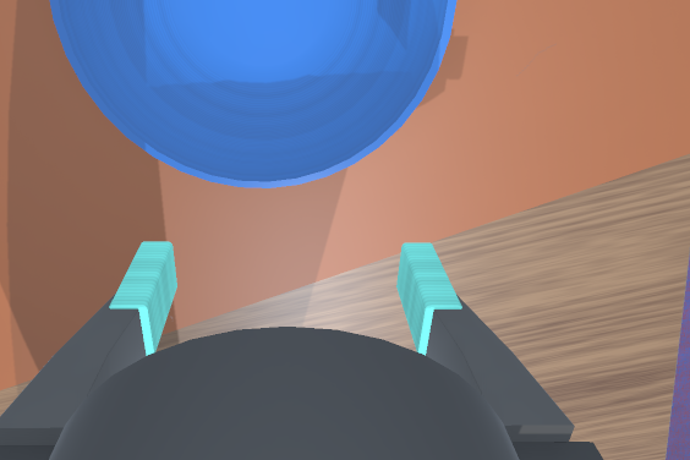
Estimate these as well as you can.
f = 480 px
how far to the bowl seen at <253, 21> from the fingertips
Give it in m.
0.103m.

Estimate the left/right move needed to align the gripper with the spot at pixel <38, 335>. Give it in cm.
Left 14.7cm.

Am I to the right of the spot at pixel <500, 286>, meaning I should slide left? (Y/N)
N.

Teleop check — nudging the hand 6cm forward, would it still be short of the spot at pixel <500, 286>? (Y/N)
Y.

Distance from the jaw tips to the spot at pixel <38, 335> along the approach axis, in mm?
93mm.

